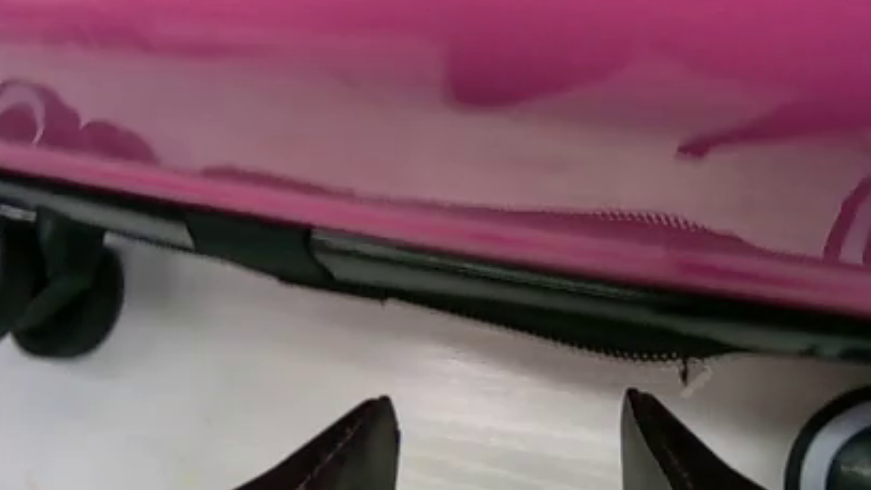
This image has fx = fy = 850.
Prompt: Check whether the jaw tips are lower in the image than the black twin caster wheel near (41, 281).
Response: Yes.

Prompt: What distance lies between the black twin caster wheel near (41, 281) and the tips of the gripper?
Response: I'd put it at 9.9 in.

